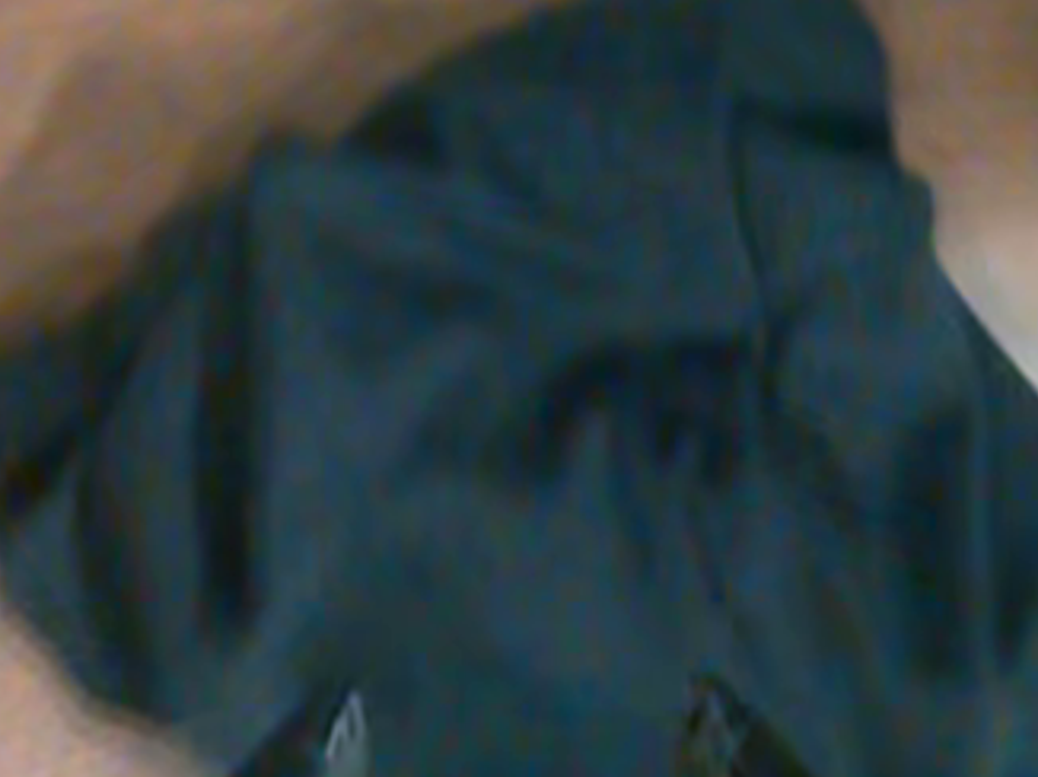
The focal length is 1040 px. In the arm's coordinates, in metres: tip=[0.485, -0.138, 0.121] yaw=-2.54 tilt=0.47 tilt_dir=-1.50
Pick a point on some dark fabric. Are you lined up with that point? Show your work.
Dark fabric: at (539, 421)
Spot straight below the gripper: (380, 497)
Error right in the image ~ 0.035 m
Error up in the image ~ 0.015 m
Image right, in the arm's axes = (cos(yaw), sin(yaw)) = (cos(-2.54), sin(-2.54)) = (-0.824, -0.566)
Image up, in the arm's axes = (-sin(yaw), cos(yaw)) = (0.566, -0.824)
Move = error right * image right + error up * image up = 0.035 * (-0.824, -0.566) + 0.015 * (0.566, -0.824) = (-0.020, -0.032) m
Target = tip + move = (0.485, -0.138) + (-0.020, -0.032) = (0.465, -0.170) m
Length of the move = sqrt((-0.020)**2 + (-0.032)**2) = 0.038 m
Lined up (within 0.02 m)? 0.038 >= 0.02, so no
